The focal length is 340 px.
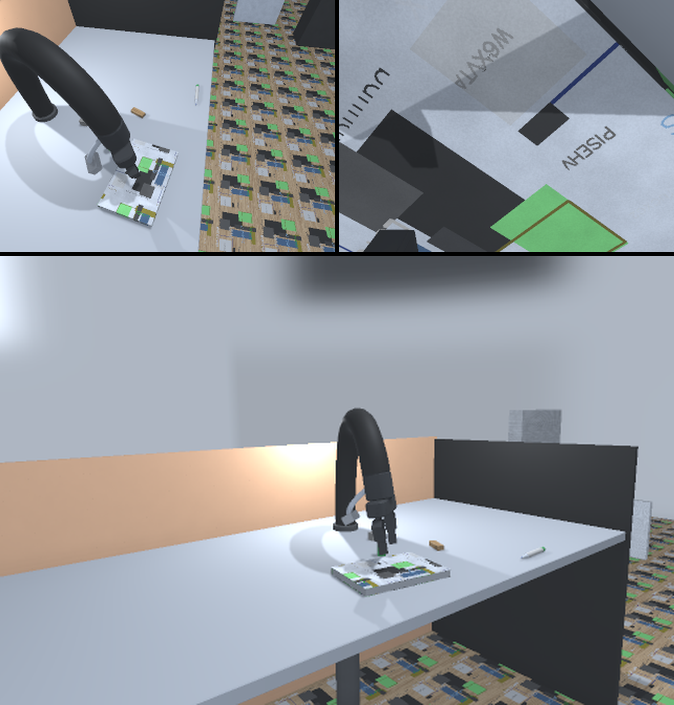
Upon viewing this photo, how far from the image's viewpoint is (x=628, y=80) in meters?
0.109

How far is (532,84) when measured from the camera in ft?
0.378

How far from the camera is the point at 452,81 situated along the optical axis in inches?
4.70

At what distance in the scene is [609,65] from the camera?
4.21 inches

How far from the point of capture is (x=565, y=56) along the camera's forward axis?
10.8 centimetres

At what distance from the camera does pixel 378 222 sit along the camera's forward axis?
166mm

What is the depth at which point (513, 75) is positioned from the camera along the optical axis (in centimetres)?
11.4

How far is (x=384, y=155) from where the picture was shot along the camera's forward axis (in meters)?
0.143

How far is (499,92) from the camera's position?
0.119 m
